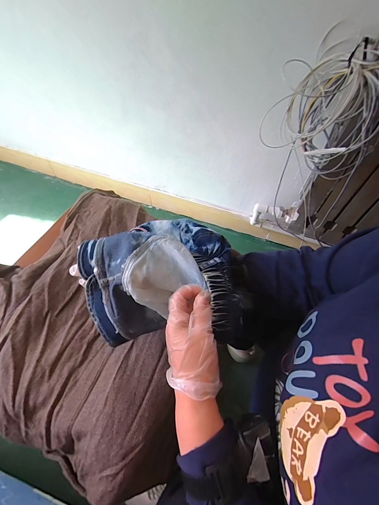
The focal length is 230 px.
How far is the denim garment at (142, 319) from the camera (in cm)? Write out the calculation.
Edge pixels: (79, 274), (231, 274)
Physical size ~ 25.8 cm
Apparent size = 231 - 79 = 152 px
Depth = focal length * physical size / apparent size = 230 * 25.8 / 152 = 39.0 cm
